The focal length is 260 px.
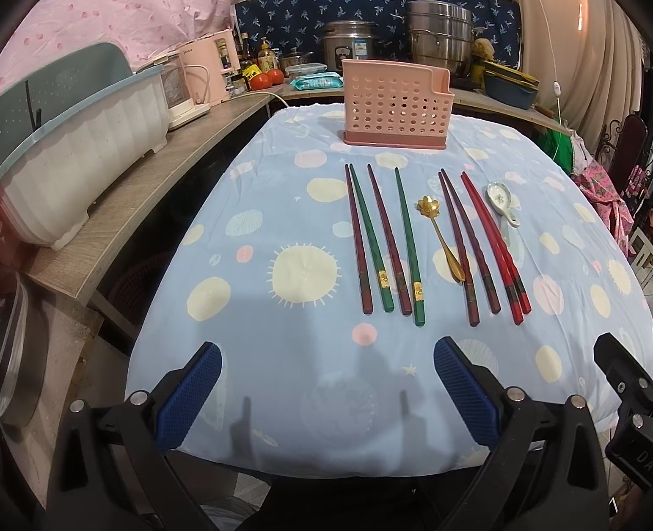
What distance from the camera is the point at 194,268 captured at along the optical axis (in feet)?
0.834

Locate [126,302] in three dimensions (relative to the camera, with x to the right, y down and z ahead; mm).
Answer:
(-438, 82, 444)

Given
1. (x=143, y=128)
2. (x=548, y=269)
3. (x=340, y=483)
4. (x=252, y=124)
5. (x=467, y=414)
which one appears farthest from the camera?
(x=252, y=124)

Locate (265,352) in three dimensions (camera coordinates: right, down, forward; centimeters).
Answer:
(-4.7, 6.8, 19.0)

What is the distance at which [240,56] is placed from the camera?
2.928 ft

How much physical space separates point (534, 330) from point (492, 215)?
0.521ft

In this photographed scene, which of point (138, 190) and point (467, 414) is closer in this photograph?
point (467, 414)

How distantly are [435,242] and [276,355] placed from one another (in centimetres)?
18.7

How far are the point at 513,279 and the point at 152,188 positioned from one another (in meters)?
0.460

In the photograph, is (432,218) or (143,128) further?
(143,128)

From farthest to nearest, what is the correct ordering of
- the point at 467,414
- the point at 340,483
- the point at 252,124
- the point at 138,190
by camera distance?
the point at 252,124 → the point at 138,190 → the point at 340,483 → the point at 467,414

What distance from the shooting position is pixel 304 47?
0.994 metres

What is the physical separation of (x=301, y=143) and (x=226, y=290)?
302 mm

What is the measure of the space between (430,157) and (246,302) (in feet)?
1.129

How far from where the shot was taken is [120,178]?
1.186 feet

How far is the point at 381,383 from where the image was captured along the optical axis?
167 millimetres

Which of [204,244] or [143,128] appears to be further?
[143,128]

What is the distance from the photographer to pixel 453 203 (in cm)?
29.2

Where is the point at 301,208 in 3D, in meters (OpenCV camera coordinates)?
(-0.030, -0.066, 0.299)

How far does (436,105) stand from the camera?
1.113 feet

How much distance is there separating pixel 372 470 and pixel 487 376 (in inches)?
4.35

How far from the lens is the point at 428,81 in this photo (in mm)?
306

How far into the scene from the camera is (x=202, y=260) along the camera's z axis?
26.0 cm
